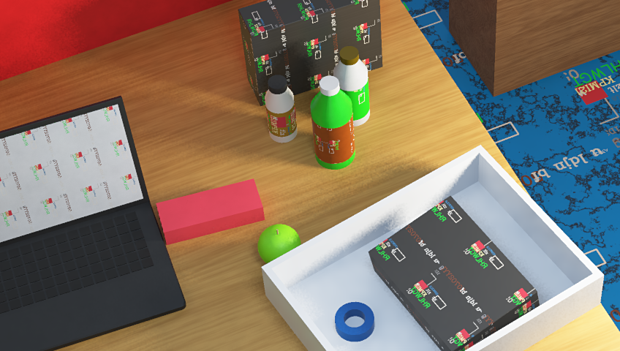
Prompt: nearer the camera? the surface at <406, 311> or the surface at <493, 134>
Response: The surface at <406, 311>.

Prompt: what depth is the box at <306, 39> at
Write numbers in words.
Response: Two hundred sixty centimetres.

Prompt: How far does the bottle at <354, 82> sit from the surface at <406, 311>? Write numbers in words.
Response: Thirty-nine centimetres.

